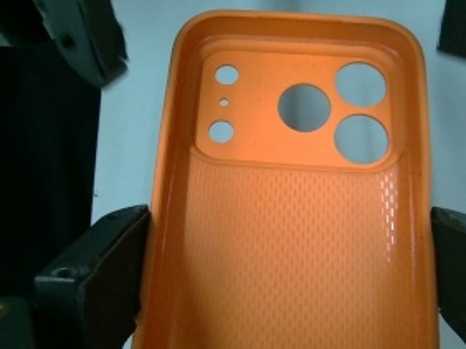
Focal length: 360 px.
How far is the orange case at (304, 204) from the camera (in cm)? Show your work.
Physical size ≈ 6.7 cm
Opposite edges: (152, 204), (428, 204)
Apparent size = 428 − 152 = 276 px
Depth = focal length × physical size / apparent size = 360 × 6.7 / 276 = 8.7 cm
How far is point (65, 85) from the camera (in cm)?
27.7
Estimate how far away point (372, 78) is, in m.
0.199
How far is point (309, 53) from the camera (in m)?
0.101
